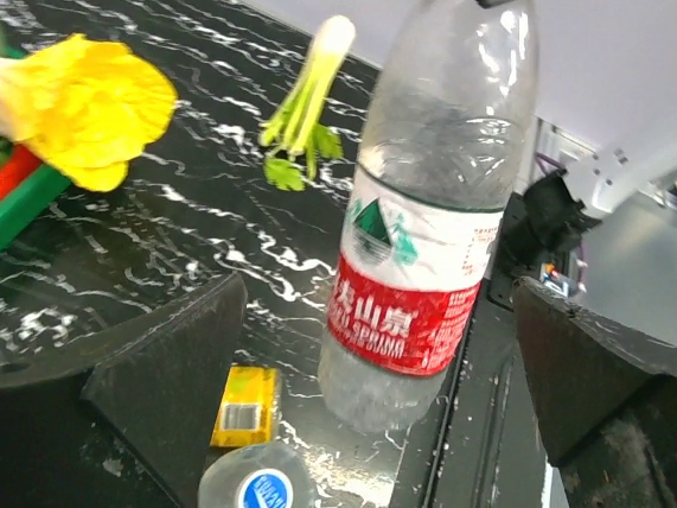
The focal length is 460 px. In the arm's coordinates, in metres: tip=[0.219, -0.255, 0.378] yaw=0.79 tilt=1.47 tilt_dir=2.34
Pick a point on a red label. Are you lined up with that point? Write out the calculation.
Red label: pixel (404, 330)
Spot straight below the gripper: (336, 347)
Error right in the image ~ 0.021 m
Error up in the image ~ 0.001 m
Image right, in the arm's axes = (cos(yaw), sin(yaw)) = (cos(0.79), sin(0.79)) = (0.704, 0.710)
Image up, in the arm's axes = (-sin(yaw), cos(yaw)) = (-0.710, 0.704)
Move = error right * image right + error up * image up = 0.021 * (0.704, 0.710) + 0.001 * (-0.710, 0.704) = (0.014, 0.016) m
Goal = tip + move = (0.219, -0.255) + (0.014, 0.016) = (0.233, -0.239) m
Distance to move = sqrt(0.014**2 + 0.016**2) = 0.021 m
Lined up (within 0.02 m)? 0.021 >= 0.02, so no
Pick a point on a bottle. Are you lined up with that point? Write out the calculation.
Bottle: pixel (448, 116)
Spot straight below the gripper: (336, 347)
Error right in the image ~ 0.014 m
Error up in the image ~ 0.049 m
Image right, in the arm's axes = (cos(yaw), sin(yaw)) = (cos(0.79), sin(0.79)) = (0.704, 0.710)
Image up, in the arm's axes = (-sin(yaw), cos(yaw)) = (-0.710, 0.704)
Move = error right * image right + error up * image up = 0.014 * (0.704, 0.710) + 0.049 * (-0.710, 0.704) = (-0.025, 0.044) m
Goal = tip + move = (0.219, -0.255) + (-0.025, 0.044) = (0.194, -0.211) m
Distance to move = sqrt((-0.025)**2 + 0.044**2) = 0.051 m
Lined up (within 0.02 m)? 0.051 >= 0.02, so no
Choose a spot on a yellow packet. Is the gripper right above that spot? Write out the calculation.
Yellow packet: pixel (249, 412)
Spot straight below the gripper: (336, 347)
Error right in the image ~ -0.025 m
Error up in the image ~ 0.023 m (measured in the arm's xy plane; from this camera angle, the point appears below the landing spot)
Image right, in the arm's axes = (cos(yaw), sin(yaw)) = (cos(0.79), sin(0.79)) = (0.704, 0.710)
Image up, in the arm's axes = (-sin(yaw), cos(yaw)) = (-0.710, 0.704)
Move = error right * image right + error up * image up = -0.025 * (0.704, 0.710) + 0.023 * (-0.710, 0.704) = (-0.034, -0.002) m
Goal = tip + move = (0.219, -0.255) + (-0.034, -0.002) = (0.185, -0.257) m
Distance to move = sqrt((-0.034)**2 + (-0.002)**2) = 0.034 m
Lined up (within 0.02 m)? 0.034 >= 0.02, so no
